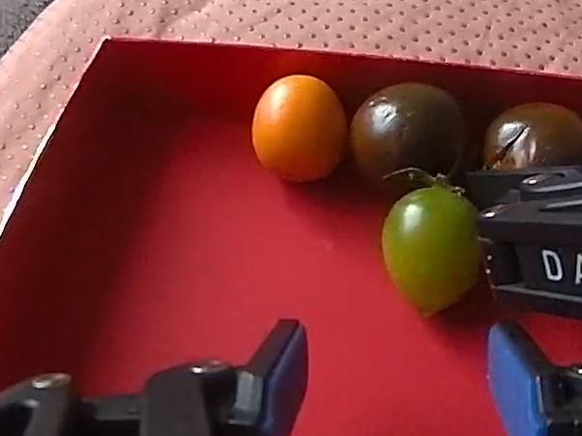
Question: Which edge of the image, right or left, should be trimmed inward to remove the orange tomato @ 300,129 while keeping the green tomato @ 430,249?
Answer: left

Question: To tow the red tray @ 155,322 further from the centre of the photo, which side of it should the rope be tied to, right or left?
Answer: left

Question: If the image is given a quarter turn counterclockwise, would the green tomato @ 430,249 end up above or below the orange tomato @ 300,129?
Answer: above

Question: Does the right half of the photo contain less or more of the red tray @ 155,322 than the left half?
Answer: less

